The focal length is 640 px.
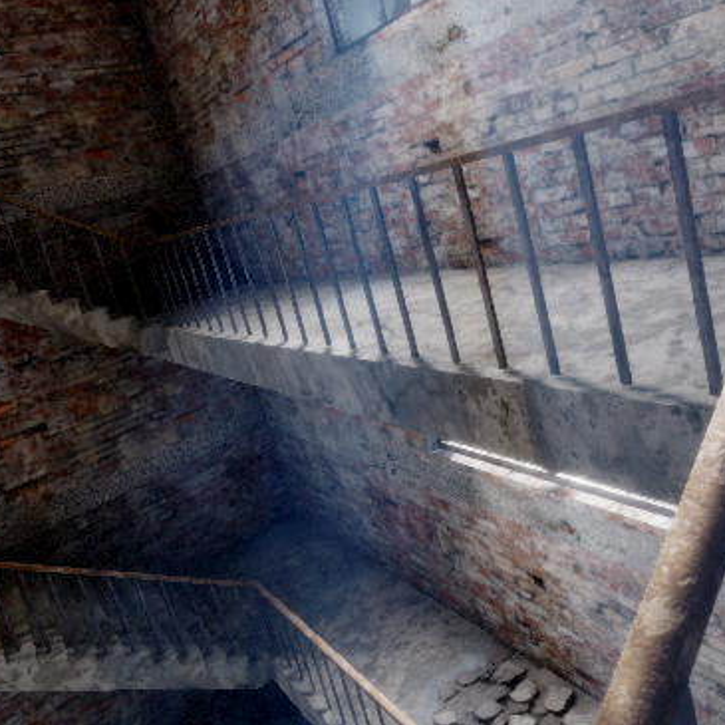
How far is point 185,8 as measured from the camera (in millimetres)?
6563

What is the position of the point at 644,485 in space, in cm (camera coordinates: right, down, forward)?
(84, 35, 195)

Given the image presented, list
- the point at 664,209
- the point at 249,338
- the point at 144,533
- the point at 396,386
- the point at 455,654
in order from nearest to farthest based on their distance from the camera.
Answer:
the point at 396,386
the point at 664,209
the point at 249,338
the point at 455,654
the point at 144,533

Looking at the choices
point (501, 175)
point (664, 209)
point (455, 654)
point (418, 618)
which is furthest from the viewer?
point (418, 618)

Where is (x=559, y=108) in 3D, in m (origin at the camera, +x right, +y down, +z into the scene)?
(1.10, -1.44, 3.46)

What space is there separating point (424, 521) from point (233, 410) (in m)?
3.44

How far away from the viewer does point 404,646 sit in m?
6.37

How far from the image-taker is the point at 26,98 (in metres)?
6.97

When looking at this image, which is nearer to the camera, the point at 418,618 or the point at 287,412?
the point at 418,618

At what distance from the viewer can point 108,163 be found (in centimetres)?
753

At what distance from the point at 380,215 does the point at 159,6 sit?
244 inches

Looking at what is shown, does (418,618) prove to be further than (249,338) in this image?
Yes

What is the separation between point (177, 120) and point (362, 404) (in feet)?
20.2

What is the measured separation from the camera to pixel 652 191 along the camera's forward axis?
3229 mm

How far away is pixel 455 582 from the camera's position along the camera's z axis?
6.39 meters

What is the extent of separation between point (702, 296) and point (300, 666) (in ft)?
19.4

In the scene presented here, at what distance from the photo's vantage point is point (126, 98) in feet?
24.8

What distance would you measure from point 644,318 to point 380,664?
4.85 meters

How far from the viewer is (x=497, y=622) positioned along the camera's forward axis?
6043 mm

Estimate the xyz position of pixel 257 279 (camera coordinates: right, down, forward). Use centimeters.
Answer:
(-128, -104, 759)

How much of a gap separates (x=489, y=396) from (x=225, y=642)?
5508 millimetres

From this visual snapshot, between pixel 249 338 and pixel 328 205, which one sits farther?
pixel 328 205

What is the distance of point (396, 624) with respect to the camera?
21.9 feet
